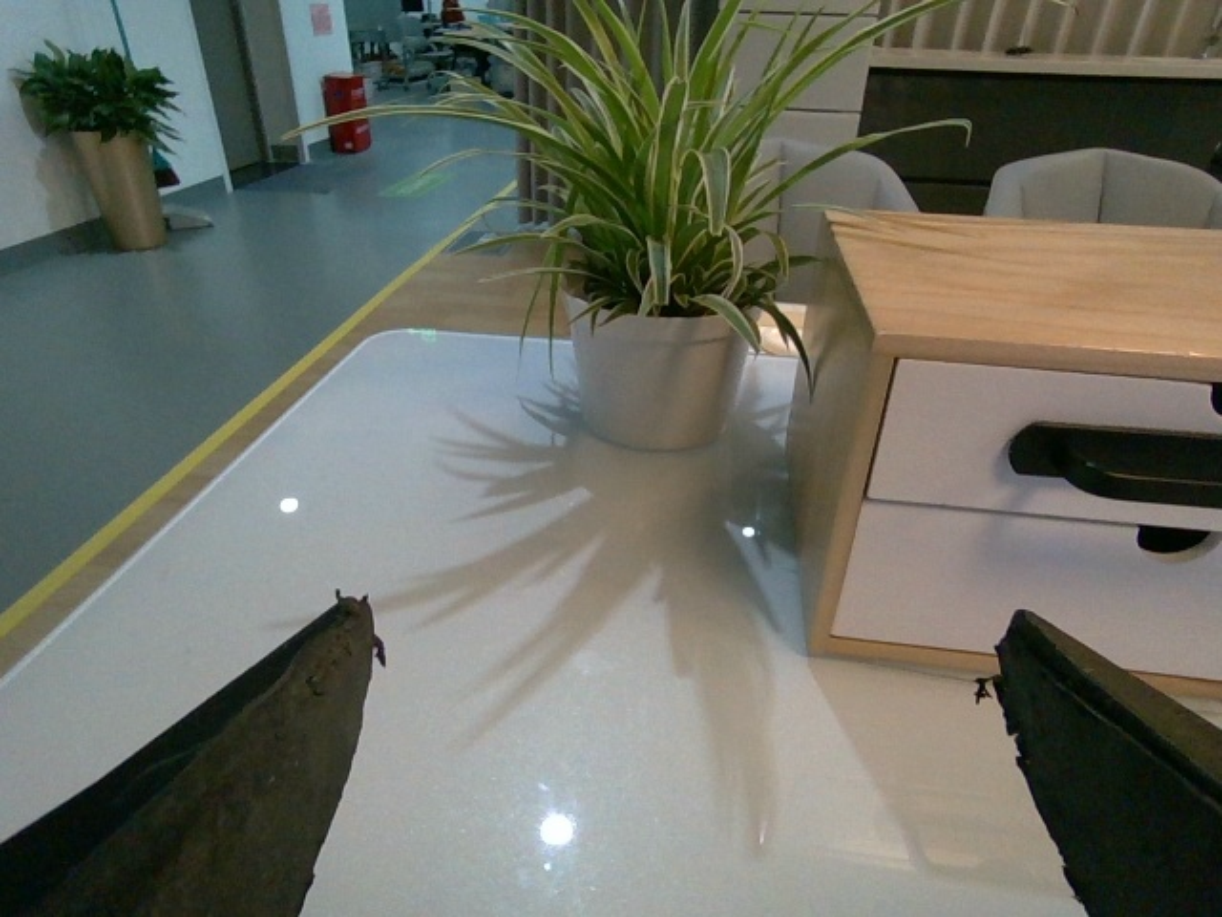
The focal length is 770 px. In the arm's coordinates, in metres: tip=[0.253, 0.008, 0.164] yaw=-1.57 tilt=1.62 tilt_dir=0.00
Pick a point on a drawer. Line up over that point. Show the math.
Drawer: pixel (953, 440)
Spot straight below the gripper: below the picture
Gap right in the picture ~ 0.167 m
Gap up in the picture ~ 0.261 m
Picture right, in the arm's axes = (cos(yaw), sin(yaw)) = (cos(-1.57), sin(-1.57)) = (0.001, -1.000)
Picture up, in the arm's axes = (-sin(yaw), cos(yaw)) = (1.000, 0.001)
Move = gap right * picture right + gap up * picture up = 0.167 * (0.001, -1.000) + 0.261 * (1.000, 0.001) = (0.261, -0.167) m
New position = tip + move = (0.253, 0.008) + (0.261, -0.167) = (0.514, -0.159) m
Length of the move = sqrt(0.261**2 + (-0.167)**2) = 0.310 m
Lined up before moving (within 0.02 m)? 0.310 >= 0.02, so no
